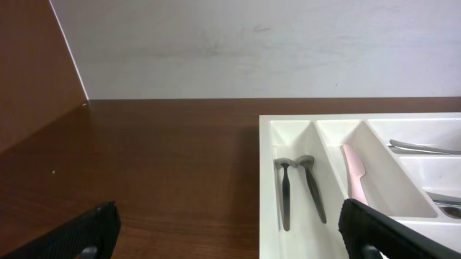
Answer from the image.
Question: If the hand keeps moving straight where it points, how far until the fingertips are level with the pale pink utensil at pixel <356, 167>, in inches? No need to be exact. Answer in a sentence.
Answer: The approach-axis offset between the TCP and the pale pink utensil at pixel <356, 167> is 9 inches.

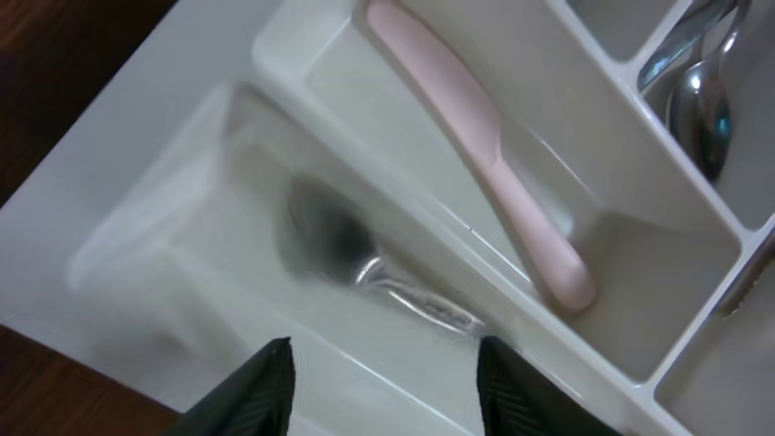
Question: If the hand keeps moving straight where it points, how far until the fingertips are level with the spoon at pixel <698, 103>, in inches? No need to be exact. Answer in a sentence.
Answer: The approach-axis offset between the TCP and the spoon at pixel <698, 103> is 5 inches.

